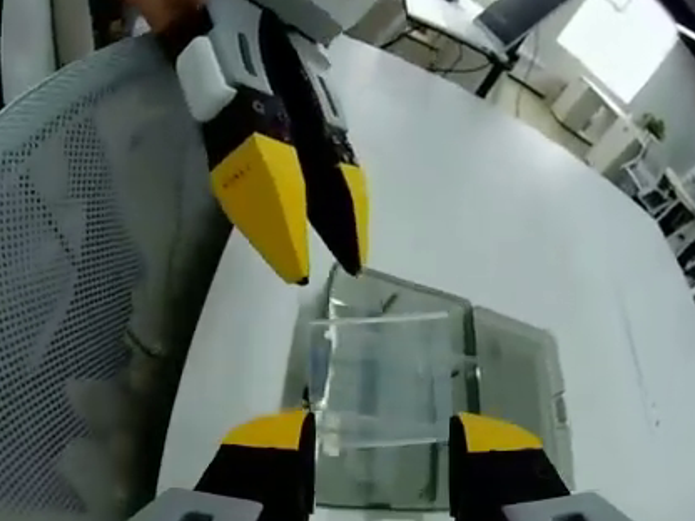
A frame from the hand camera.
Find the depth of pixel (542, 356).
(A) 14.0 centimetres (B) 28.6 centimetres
(B)
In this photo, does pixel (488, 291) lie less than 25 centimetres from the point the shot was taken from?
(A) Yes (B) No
(B)
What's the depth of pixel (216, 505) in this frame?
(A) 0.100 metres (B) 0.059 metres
(B)
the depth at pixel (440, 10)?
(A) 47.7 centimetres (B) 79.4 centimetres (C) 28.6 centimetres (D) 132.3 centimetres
(B)
